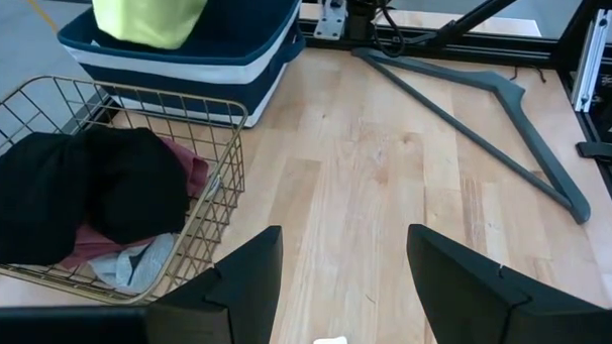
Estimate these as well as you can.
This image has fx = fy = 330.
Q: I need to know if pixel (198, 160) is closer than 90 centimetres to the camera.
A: Yes.
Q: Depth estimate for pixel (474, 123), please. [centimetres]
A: 49.3 centimetres or so.
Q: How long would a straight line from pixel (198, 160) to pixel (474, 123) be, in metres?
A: It's about 0.403 metres.
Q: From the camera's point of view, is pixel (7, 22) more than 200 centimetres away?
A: Yes.
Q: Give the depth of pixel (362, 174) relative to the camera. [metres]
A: Roughly 0.442 metres from the viewpoint.
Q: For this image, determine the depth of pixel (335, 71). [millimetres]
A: I'd say 592 millimetres.
